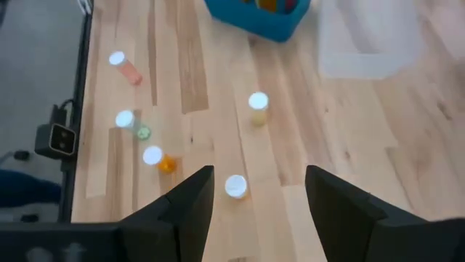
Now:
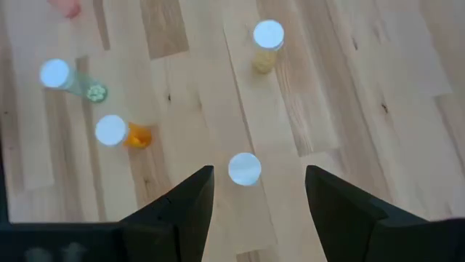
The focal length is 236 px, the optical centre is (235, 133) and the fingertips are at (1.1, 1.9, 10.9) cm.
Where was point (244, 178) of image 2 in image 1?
[236, 192]
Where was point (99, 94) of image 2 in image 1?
[145, 134]
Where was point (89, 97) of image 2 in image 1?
[138, 135]
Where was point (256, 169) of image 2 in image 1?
[244, 185]
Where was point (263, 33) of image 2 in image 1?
[254, 100]
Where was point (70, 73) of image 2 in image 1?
[133, 118]
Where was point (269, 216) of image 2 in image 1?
[256, 229]
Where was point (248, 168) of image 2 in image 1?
[238, 184]
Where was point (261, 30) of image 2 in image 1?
[254, 97]
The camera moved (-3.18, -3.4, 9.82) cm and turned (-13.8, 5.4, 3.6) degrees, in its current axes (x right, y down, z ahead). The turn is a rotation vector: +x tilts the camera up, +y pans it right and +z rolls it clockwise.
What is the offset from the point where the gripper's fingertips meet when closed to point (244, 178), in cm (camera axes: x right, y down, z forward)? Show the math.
Match in image 1: (236, 192)
Lens distortion: small
With the camera's turn undone = (236, 192) rotated by (13.8, -5.4, -3.6) degrees = (216, 135)
Parallax in y = 135 - 178 = -43 px
Pixels from centre = 135 - 133 = 2 px
Depth = (focal length * move down - pixels from centre * move ahead) / parallax = (236 * (-3.4) - 2 * 9.82) / (-43) = (-802.4 - 19.64) / (-43) = -822.04 / (-43) = 19.1 cm
Right of the camera = (x - centre x) * depth / focal length = (244 - 235) * 19.1 / 236 = 0.7 cm
Down from the camera = (y - centre y) * depth / focal length = (178 - 133) * 19.1 / 236 = 3.6 cm
Offset = (right, down, depth) - fingertips = (0.7, 3.6, 19.1) - (1.1, 1.9, 10.9) = (-0.4, 1.7, 8.2) cm
Would the fingertips close on that exact spot? no
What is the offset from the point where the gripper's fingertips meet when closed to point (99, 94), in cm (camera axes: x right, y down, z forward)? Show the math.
Match in image 1: (145, 134)
Lens distortion: small, but the point shifts too little to triangulate reliably
Depth: about 25.7 cm
Right of the camera: about -15.0 cm
Down from the camera: about -4.3 cm
Offset = (right, down, depth) - fingertips = (-15.0, -4.3, 25.7) - (1.1, 1.9, 10.9) = (-16.1, -6.2, 14.8) cm
Would the fingertips close on that exact spot? no
